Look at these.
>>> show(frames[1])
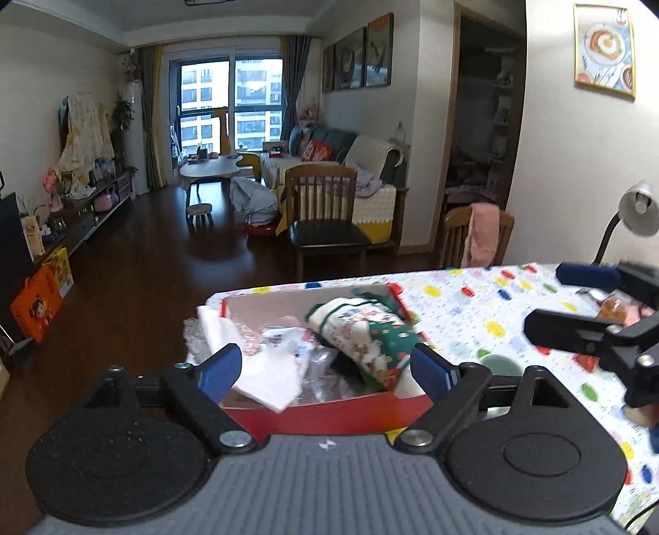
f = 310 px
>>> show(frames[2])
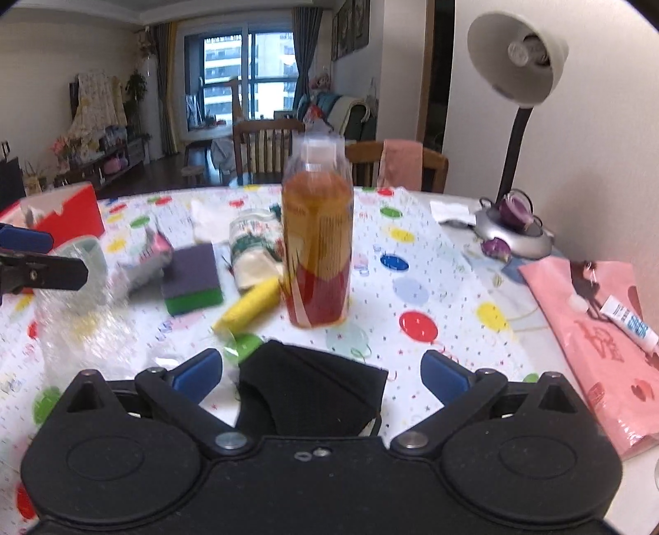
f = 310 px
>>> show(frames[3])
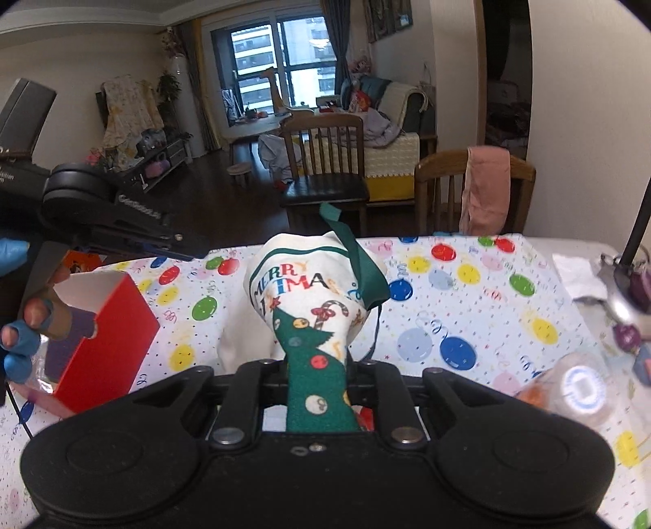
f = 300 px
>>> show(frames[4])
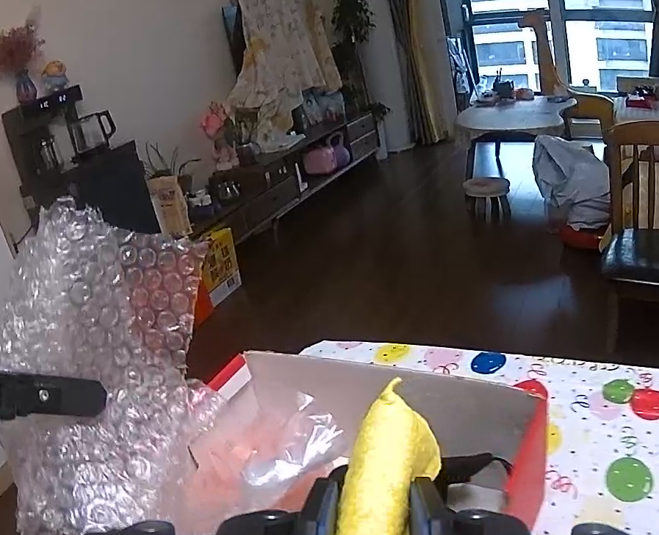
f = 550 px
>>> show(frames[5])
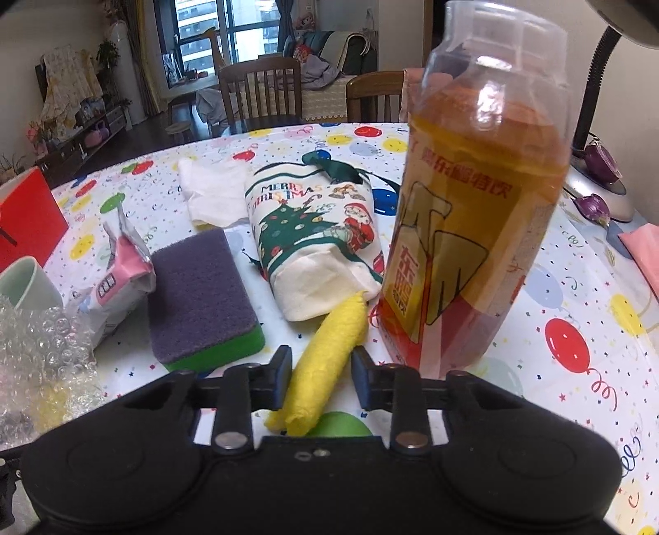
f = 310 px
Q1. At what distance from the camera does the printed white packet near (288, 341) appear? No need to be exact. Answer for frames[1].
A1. 41 cm.

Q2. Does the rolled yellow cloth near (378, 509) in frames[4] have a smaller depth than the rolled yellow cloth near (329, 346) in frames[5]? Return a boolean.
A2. True

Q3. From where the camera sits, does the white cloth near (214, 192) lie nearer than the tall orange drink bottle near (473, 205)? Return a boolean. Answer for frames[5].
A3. False

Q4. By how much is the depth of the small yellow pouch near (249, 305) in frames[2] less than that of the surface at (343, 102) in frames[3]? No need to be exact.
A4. 328 cm.

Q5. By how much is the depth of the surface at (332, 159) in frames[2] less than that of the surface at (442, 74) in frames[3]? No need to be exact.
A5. 120 cm.

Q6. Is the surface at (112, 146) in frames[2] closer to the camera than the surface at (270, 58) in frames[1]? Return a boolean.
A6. True

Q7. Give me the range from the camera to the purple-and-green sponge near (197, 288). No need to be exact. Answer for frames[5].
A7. 19 cm.

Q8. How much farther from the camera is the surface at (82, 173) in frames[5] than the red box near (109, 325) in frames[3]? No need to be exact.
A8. 207 cm.

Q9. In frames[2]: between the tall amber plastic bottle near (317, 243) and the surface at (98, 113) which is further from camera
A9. The surface at (98, 113).

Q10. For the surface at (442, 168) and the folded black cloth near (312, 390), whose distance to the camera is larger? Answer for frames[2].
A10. The surface at (442, 168).

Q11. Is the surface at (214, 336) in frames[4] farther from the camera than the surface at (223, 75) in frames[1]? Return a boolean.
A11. False

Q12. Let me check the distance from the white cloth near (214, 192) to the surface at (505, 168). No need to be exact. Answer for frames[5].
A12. 30 cm.

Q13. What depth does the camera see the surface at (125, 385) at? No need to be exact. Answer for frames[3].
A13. 33 cm.

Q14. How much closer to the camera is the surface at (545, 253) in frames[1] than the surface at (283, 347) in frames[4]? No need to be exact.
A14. 107 cm.

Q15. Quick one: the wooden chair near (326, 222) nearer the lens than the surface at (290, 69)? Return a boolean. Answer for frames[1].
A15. True

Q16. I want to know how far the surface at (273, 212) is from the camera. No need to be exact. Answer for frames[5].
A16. 23 cm.

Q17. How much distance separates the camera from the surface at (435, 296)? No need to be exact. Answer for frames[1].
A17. 68 cm.

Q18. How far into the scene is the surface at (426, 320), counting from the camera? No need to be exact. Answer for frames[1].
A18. 61 cm.

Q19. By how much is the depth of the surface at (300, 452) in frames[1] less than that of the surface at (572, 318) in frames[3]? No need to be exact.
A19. 28 cm.

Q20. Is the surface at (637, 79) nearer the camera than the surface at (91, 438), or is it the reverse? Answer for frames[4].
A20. The surface at (91, 438).

